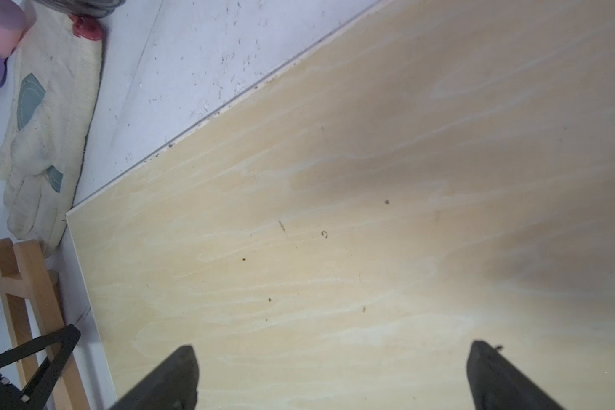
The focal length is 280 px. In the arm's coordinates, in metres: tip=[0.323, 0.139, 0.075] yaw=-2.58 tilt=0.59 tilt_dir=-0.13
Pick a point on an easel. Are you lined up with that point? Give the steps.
Easel: at (33, 292)
Spot straight below the gripper: (383, 290)
Offset right in the picture: about -0.345 m
Offset up in the picture: about -0.058 m
Picture right, in the arm's axes = (cos(yaw), sin(yaw)) = (cos(-2.58), sin(-2.58)) = (-0.846, -0.533)
Picture up, in the arm's axes = (-sin(yaw), cos(yaw)) = (0.533, -0.846)
Move = offset right * picture right + offset up * picture up = -0.345 * (-0.846, -0.533) + (-0.058) * (0.533, -0.846) = (0.261, 0.233) m
Target = tip + move = (0.323, 0.139) + (0.261, 0.233) = (0.584, 0.372) m
Length of the move = sqrt(0.261^2 + 0.233^2) = 0.350 m
Lined up (within 0.02 m)? 0.350 >= 0.02, so no
